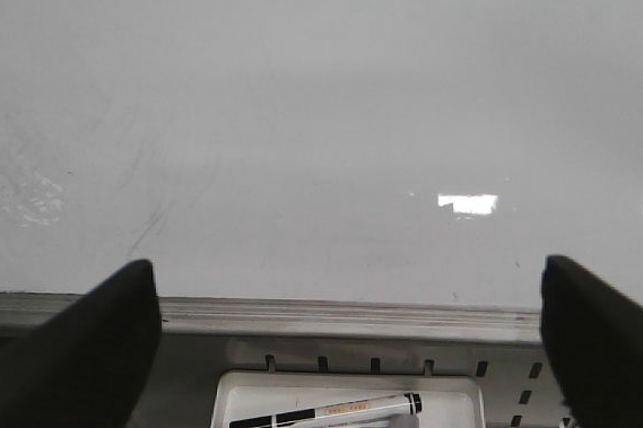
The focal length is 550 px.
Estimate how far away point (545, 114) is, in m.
0.30
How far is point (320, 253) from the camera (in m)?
0.31
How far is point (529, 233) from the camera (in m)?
0.30
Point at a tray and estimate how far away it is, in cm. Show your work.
Pixel: (242, 387)
Endpoints: (215, 399), (483, 399)
Apparent size = 483 − 215 = 268 px
Actual size ≈ 19.9 cm
Depth = focal length × actual size ÷ apparent size = 550 × 19.9 ÷ 268 = 40.8 cm
